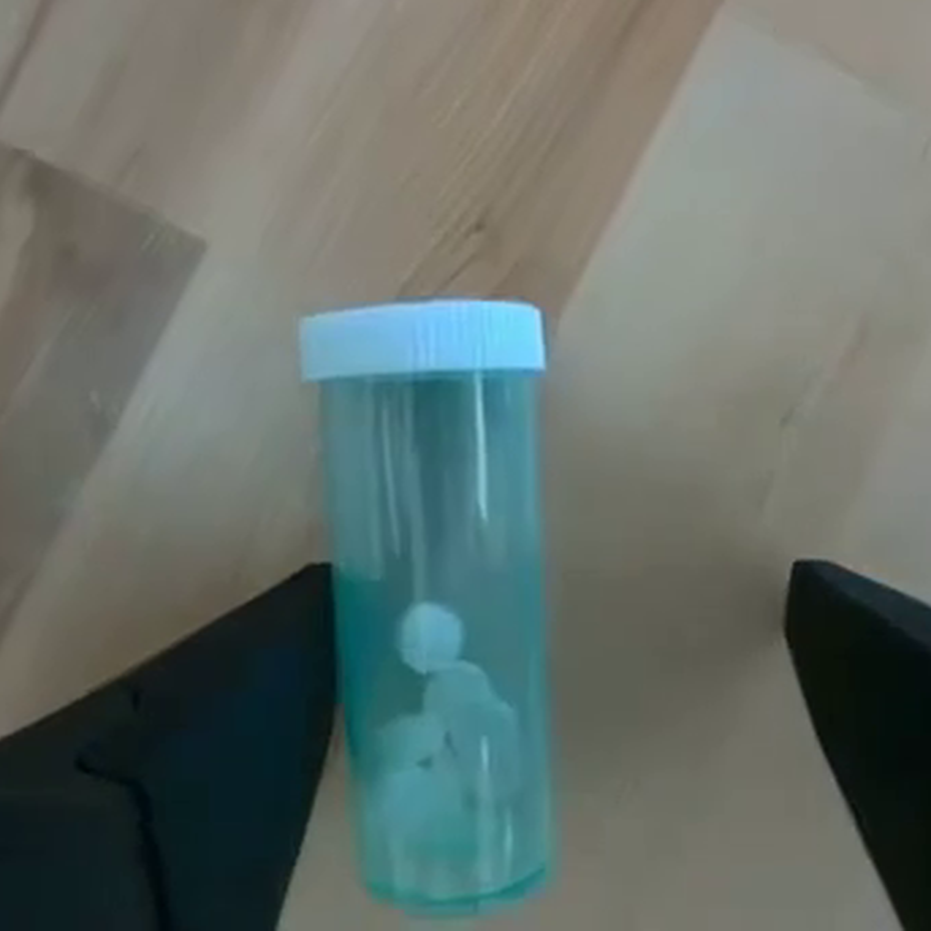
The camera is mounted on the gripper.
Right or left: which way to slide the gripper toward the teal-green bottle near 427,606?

Left.

